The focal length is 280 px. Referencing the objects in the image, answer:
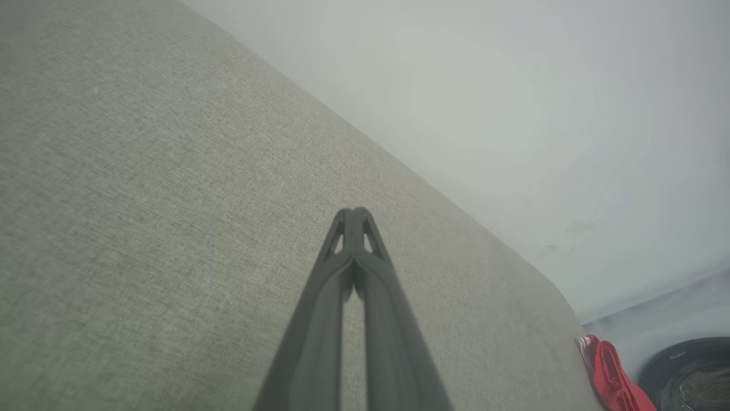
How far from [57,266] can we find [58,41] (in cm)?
19.1

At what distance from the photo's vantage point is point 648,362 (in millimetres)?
857

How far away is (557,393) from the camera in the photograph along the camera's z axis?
327mm

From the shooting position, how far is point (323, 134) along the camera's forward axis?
35.2cm

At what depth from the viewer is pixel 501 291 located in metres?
0.387

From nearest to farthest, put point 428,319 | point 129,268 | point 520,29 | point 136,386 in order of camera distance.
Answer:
point 136,386, point 129,268, point 428,319, point 520,29

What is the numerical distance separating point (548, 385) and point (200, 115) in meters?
0.476

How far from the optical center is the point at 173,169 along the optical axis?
193 mm

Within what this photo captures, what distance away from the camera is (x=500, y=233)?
2.618ft

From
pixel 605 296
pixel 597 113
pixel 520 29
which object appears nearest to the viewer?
pixel 520 29

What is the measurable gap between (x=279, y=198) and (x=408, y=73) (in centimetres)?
43.7

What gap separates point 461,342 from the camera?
26.9 cm

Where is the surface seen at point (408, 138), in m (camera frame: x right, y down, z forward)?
(0.101, -0.130, 0.644)

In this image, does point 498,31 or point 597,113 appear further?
point 597,113

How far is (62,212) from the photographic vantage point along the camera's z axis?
13.9cm

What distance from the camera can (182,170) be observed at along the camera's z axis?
0.647 ft

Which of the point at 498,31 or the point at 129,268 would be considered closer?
the point at 129,268

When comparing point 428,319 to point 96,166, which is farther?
point 428,319

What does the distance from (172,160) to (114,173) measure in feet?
0.119

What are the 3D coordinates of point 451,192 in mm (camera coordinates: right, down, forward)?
(226, -6, 726)

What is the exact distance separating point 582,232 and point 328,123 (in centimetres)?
79.4

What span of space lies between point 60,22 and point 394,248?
351mm

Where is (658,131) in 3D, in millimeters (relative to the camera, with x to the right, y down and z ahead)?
(654, -139, 591)
